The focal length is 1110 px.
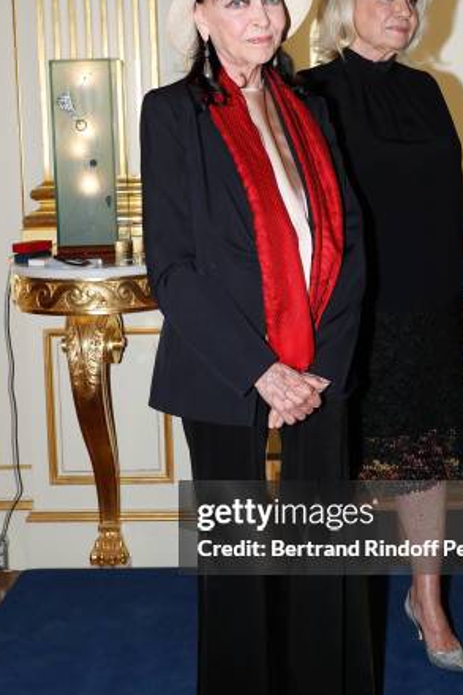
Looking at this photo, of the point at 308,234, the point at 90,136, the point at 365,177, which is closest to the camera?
the point at 308,234

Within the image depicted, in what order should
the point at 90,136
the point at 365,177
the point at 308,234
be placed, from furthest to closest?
the point at 90,136 > the point at 365,177 > the point at 308,234

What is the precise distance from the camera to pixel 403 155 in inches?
98.8

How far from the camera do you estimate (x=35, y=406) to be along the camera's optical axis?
3422 mm

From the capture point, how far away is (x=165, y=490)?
348 centimetres

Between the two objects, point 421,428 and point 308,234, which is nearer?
point 308,234

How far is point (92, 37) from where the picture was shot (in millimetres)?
3308

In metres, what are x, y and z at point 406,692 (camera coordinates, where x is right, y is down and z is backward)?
(0.41, 0.80, -2.56)

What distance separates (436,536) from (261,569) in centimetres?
82

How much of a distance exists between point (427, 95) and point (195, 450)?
1.09m

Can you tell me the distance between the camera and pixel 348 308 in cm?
206

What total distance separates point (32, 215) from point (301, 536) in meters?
1.64

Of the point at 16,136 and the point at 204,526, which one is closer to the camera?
the point at 204,526

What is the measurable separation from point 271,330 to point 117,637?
1321mm

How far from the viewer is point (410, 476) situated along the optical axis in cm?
261

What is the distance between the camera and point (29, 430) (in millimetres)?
3499

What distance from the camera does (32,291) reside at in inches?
119

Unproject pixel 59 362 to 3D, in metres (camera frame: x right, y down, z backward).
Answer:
(-0.53, 0.05, -3.41)

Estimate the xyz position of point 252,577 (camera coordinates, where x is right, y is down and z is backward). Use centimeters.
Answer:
(4, 42, -201)

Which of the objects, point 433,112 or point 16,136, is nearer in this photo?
point 433,112

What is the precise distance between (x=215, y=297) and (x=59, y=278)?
1.14 metres

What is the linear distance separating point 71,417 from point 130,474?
0.84 ft

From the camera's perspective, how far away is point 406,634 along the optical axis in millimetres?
2878
